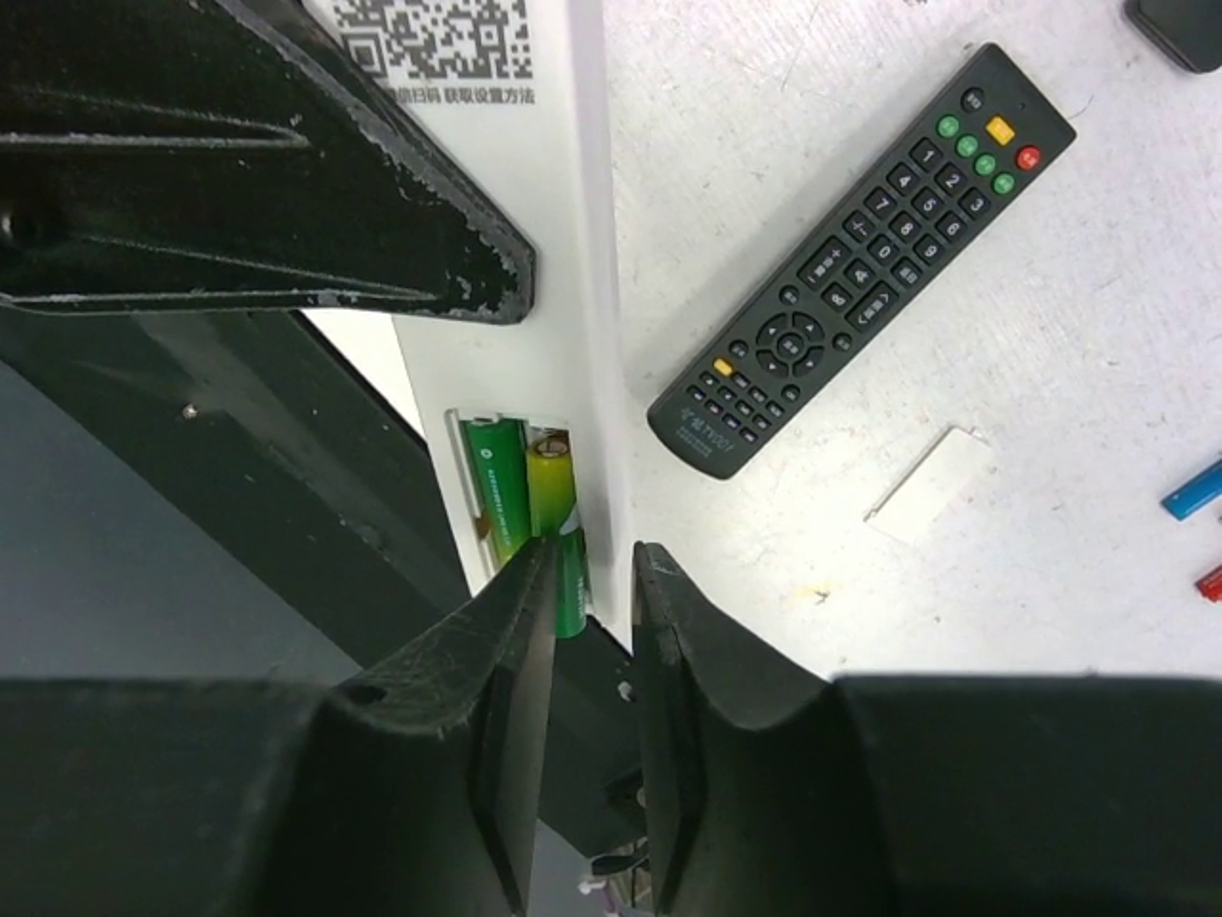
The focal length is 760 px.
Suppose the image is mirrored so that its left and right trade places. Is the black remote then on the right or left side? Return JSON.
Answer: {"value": "left"}
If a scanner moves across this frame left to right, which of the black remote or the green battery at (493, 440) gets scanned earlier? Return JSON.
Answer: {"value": "the green battery"}
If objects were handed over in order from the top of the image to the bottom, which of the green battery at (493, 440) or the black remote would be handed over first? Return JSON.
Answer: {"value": "the black remote"}
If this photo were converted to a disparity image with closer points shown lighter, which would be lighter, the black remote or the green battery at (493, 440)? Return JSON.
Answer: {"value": "the green battery"}
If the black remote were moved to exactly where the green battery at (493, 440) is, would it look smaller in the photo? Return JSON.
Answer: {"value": "no"}
